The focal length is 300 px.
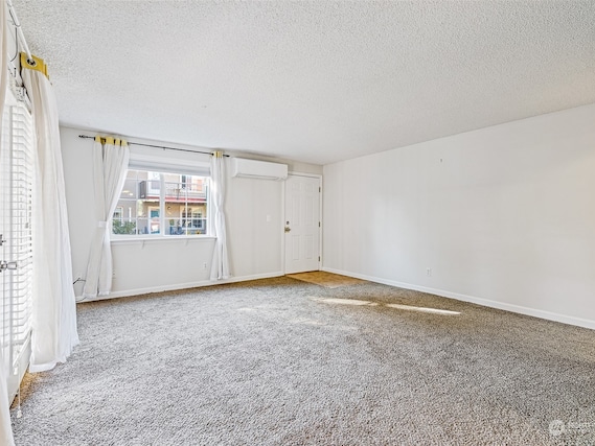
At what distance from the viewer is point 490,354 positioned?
2.61 m

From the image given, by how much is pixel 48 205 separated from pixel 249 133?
8.66ft

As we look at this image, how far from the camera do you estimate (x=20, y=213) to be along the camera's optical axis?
83.4 inches

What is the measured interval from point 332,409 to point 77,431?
4.71ft

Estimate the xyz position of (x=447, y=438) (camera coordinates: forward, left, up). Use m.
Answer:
(1.61, -0.80, -1.15)

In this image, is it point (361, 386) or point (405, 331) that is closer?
point (361, 386)

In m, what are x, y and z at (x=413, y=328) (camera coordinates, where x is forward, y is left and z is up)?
(3.21, -1.23, -1.13)

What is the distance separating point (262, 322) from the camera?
11.1 feet

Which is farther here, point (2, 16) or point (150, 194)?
point (150, 194)

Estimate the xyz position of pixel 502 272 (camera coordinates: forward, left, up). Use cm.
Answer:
(395, -266, -64)

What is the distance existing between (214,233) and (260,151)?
1694 millimetres

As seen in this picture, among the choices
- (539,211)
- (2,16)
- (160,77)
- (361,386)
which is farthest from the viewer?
(539,211)

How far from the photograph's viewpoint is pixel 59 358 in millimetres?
2283

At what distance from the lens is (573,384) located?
2153mm

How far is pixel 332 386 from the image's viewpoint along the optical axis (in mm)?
2093

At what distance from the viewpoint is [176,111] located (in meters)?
3.39

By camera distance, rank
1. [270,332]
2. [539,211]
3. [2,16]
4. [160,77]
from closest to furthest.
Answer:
[2,16] → [160,77] → [270,332] → [539,211]

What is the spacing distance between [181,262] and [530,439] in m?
4.61

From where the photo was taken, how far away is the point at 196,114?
3.49 meters

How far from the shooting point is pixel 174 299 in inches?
168

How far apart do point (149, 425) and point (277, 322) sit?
5.94ft

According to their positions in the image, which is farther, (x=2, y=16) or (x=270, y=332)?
(x=270, y=332)

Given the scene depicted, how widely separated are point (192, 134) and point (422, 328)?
3.89m
